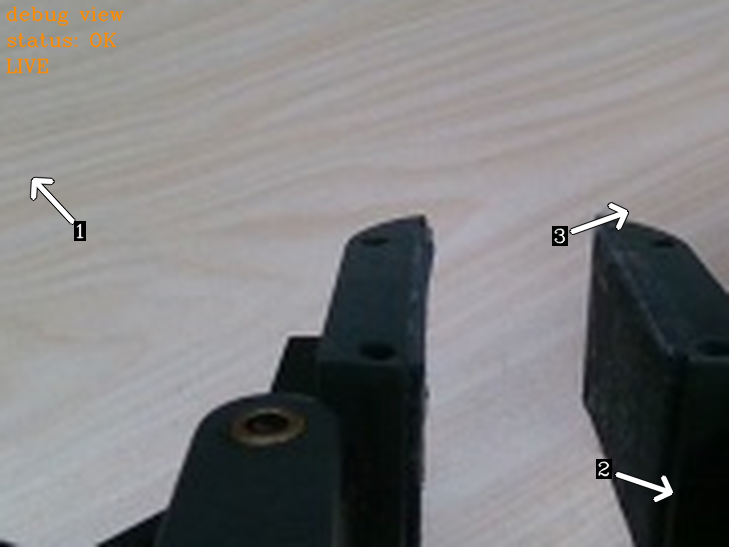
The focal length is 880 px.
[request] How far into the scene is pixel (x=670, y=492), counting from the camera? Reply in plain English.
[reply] Roughly 3.2 inches from the viewpoint.
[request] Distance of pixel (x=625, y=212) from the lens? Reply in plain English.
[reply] Roughly 9.7 inches from the viewpoint.
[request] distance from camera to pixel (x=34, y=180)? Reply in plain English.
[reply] About 9.5 inches from the camera.
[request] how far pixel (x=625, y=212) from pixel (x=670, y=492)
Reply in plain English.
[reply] Around 6.9 inches, point to point.
